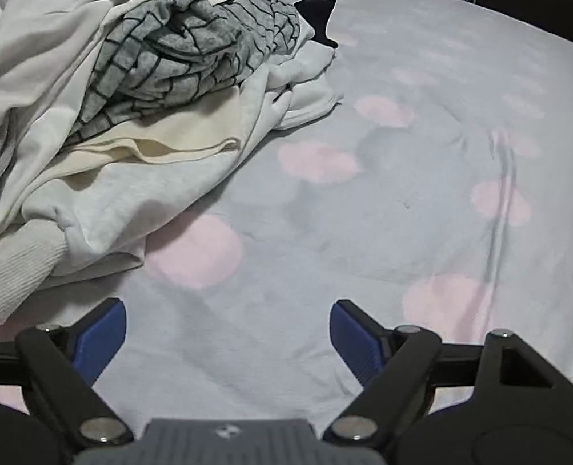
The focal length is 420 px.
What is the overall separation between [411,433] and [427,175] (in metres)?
0.357

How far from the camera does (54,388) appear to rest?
0.066m

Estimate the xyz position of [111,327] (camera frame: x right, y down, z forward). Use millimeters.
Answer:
(-50, 28, 115)

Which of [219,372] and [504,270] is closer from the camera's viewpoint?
[219,372]

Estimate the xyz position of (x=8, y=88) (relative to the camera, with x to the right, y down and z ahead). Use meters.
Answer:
(-0.201, -0.105, 0.255)

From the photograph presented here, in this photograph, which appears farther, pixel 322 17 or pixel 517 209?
pixel 322 17

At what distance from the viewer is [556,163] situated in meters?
0.446

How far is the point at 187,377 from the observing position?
0.220 meters

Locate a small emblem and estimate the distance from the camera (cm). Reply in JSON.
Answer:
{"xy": [228, 431], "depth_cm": 5.9}

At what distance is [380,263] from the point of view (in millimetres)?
297

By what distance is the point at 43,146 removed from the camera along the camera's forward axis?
0.868ft

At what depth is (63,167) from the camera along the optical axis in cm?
27.4

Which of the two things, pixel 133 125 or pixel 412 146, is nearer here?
pixel 133 125

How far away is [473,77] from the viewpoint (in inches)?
24.88

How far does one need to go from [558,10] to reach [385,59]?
6.392 ft

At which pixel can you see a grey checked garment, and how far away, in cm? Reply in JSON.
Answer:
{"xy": [180, 52], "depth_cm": 31.6}

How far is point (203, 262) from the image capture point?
282 mm

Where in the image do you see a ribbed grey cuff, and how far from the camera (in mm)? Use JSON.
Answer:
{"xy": [20, 271], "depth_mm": 203}

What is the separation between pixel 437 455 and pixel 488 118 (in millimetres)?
547

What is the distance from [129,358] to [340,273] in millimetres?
146
